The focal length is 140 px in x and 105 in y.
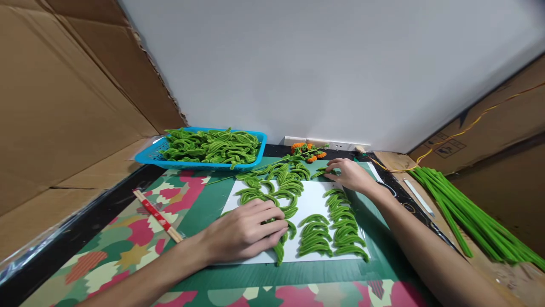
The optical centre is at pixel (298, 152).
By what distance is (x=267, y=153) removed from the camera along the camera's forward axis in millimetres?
522

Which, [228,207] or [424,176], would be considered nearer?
[228,207]

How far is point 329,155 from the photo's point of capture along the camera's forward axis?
1.709ft

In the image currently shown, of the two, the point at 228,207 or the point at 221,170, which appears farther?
the point at 221,170

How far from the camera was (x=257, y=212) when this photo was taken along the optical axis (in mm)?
220

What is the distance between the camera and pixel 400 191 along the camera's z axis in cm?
41.6

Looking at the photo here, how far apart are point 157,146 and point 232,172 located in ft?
0.72

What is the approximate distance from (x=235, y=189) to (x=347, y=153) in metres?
0.43

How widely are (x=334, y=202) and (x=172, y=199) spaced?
14.48 inches

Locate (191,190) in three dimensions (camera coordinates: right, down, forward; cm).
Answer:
(-25.3, 12.1, 32.3)

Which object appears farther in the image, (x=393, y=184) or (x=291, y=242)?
(x=393, y=184)

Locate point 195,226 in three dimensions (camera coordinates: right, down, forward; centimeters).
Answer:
(-19.6, 18.8, 26.2)

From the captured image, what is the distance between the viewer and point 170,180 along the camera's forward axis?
13.37 inches

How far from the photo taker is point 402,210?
0.861 ft

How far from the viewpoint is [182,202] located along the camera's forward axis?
0.30m

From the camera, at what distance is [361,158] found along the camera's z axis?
54.3 centimetres

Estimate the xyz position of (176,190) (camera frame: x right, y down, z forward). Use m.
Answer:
(-0.283, 0.118, 0.318)

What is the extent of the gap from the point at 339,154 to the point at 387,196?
0.28m

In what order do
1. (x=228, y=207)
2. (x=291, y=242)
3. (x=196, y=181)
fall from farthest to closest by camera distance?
(x=196, y=181) → (x=228, y=207) → (x=291, y=242)

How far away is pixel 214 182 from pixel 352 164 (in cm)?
35.6

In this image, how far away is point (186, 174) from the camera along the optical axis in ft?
1.19

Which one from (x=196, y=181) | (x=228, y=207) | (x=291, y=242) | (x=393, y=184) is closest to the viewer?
(x=291, y=242)

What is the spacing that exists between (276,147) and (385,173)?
16.19 inches
